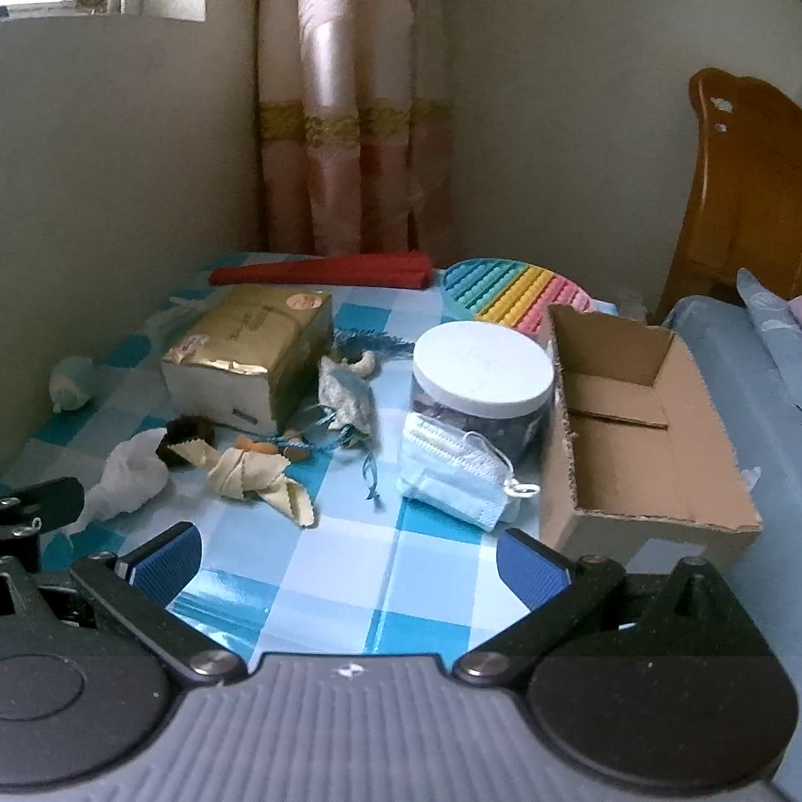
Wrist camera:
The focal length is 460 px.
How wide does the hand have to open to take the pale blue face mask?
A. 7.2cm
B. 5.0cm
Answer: A.
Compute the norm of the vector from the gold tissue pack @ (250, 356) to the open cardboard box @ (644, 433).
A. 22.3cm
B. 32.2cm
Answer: B.
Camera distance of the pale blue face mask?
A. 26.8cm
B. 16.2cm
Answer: A.
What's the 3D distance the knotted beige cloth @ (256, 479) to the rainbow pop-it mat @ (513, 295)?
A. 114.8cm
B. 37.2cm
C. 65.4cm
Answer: B.
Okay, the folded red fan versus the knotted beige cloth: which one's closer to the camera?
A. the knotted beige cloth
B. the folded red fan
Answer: A.
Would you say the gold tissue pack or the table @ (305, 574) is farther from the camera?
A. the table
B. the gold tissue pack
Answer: B.
